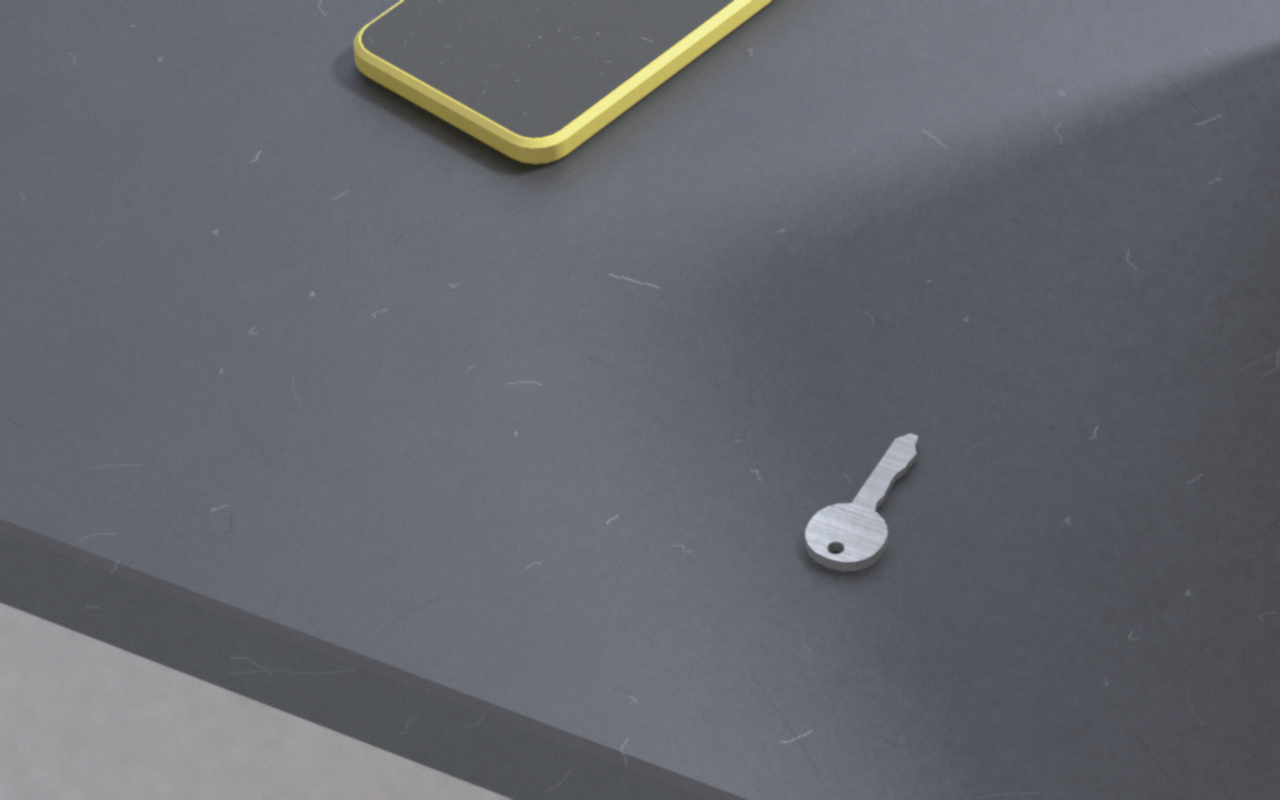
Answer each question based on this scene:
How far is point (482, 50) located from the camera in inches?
43.19

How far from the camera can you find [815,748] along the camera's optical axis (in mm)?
933

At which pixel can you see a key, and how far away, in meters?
(860, 516), 0.979 meters

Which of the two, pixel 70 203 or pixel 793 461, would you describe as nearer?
pixel 793 461

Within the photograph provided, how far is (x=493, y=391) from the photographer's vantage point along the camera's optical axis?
1018 millimetres

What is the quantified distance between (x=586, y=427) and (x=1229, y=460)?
15.0cm

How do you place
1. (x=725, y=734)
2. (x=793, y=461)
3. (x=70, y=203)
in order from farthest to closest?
(x=70, y=203)
(x=793, y=461)
(x=725, y=734)

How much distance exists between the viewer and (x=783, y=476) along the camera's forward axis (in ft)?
3.259

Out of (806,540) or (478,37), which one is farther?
(478,37)

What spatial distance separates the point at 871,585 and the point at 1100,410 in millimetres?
78

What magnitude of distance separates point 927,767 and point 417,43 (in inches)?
10.64

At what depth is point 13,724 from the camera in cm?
181.1

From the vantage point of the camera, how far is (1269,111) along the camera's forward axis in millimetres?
1080

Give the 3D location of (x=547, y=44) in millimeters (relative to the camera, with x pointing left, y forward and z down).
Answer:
(24, 1098, -91)

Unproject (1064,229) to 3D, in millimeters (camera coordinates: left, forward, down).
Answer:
(-104, 1051, -42)

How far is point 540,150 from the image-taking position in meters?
1.072

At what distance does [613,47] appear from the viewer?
1096mm
